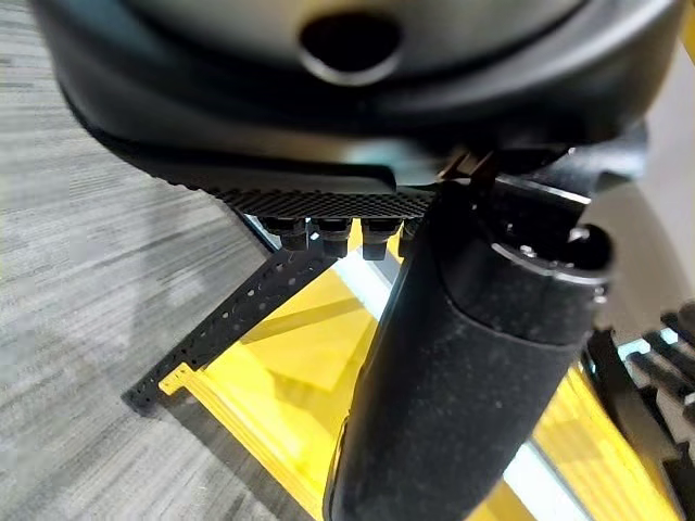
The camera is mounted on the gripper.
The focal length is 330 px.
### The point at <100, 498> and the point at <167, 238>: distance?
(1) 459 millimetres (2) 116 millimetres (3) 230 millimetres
(1)

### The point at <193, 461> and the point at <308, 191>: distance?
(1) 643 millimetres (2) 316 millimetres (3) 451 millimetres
(1)

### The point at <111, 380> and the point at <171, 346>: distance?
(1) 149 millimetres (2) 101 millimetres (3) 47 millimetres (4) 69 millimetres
(2)

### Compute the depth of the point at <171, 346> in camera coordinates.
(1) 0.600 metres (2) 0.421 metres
(1)

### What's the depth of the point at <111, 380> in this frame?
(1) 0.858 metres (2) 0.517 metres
(2)

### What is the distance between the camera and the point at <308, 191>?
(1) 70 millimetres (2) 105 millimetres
(1)

